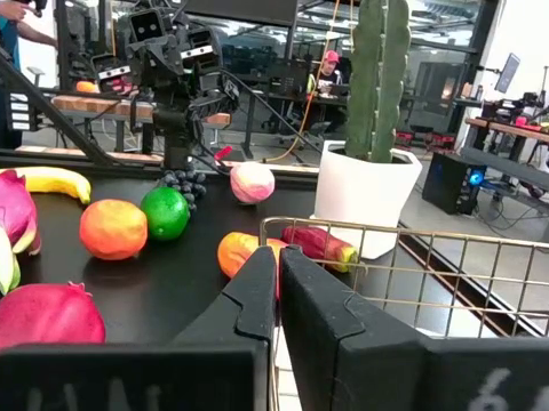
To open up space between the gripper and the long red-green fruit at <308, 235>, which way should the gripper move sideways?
Left

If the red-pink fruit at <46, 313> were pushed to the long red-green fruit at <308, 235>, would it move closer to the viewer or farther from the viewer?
Farther

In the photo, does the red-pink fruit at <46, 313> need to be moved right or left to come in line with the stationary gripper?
Right

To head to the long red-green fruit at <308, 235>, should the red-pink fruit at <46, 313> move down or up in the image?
Up

